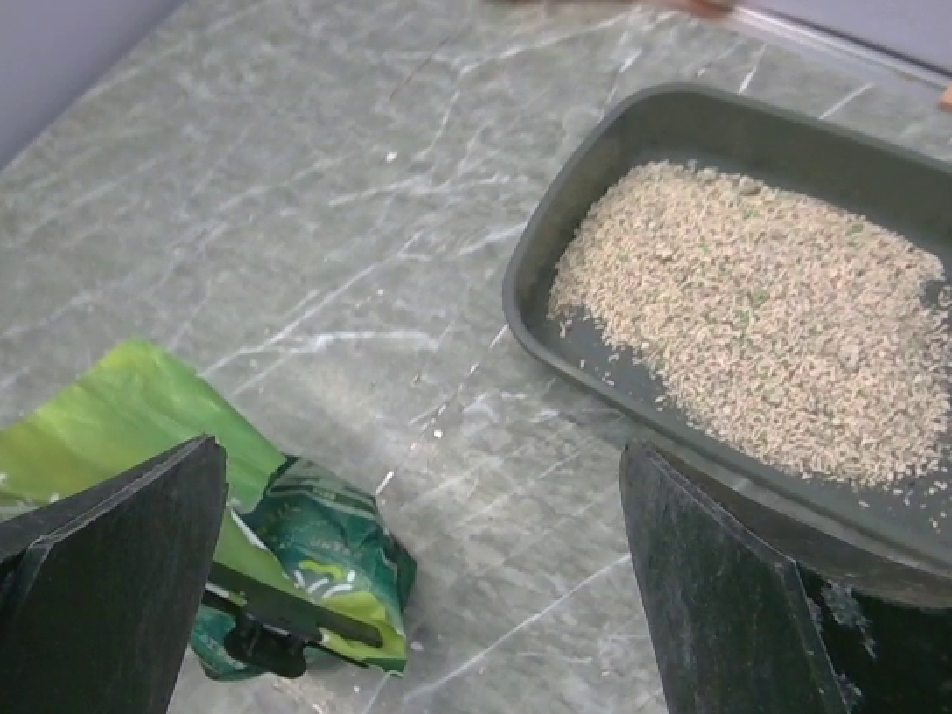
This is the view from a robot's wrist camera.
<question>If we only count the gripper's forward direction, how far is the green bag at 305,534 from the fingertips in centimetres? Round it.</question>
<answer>9 cm</answer>
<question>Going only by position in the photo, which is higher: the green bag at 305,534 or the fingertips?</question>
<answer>the fingertips</answer>
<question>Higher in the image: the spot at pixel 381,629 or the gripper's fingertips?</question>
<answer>the gripper's fingertips</answer>
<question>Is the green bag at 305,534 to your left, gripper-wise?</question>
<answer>yes</answer>
